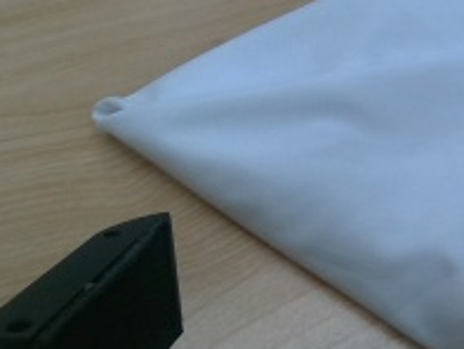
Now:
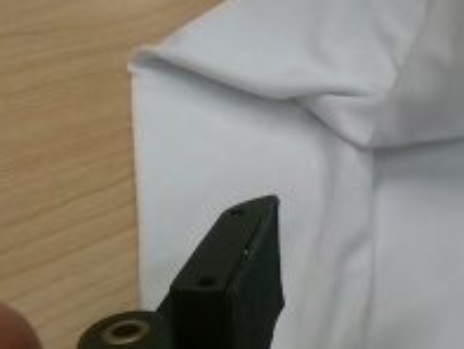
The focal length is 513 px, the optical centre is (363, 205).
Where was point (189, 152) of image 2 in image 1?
hidden
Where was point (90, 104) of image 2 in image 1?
[39, 232]
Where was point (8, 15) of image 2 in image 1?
out of view
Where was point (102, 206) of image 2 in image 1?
out of view
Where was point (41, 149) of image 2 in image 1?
out of view
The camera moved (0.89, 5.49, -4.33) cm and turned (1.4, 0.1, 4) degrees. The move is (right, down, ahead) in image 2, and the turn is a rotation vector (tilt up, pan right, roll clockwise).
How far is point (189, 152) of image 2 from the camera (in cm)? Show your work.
Match in image 1: hidden, so can't triangulate
Depth ≈ 17.8 cm
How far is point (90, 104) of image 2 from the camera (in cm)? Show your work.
Match in image 1: (39, 232)
Lens distortion: small
With the camera's turn undone = (39, 232) rotated by (-1.4, -0.1, -4) degrees = (40, 267)
Shift in y = 267 - 104 = 163 px
Pixels from centre = 267 - 205 = 62 px
Depth = (focal length × move down - pixels from centre × move ahead) / shift = (513 × 5.49 - 62 × (-4.33)) / 163 = (2816.37 - (-268.46)) / 163 = 3084.83 / 163 = 18.9 cm
